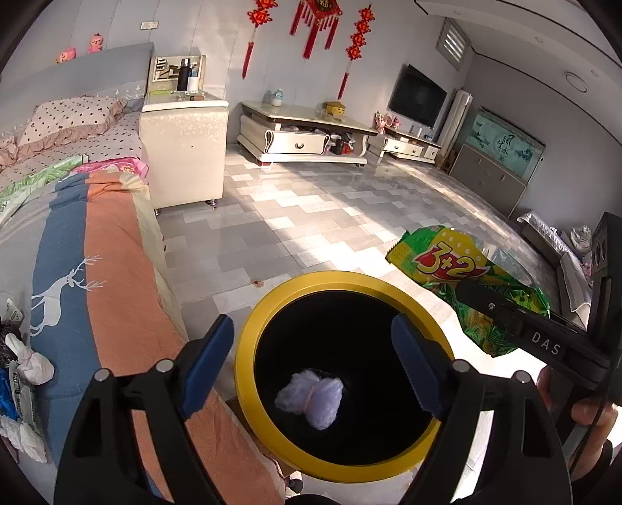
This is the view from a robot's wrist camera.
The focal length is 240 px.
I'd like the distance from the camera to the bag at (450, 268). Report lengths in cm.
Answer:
17.4
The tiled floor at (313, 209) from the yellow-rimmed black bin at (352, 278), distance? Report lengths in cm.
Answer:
126.2
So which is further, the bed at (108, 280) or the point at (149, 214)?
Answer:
point at (149, 214)
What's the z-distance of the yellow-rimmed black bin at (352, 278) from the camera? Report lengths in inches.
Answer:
13.5
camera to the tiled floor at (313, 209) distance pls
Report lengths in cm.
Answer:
156.3
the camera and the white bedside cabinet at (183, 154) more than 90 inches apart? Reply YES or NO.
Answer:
NO
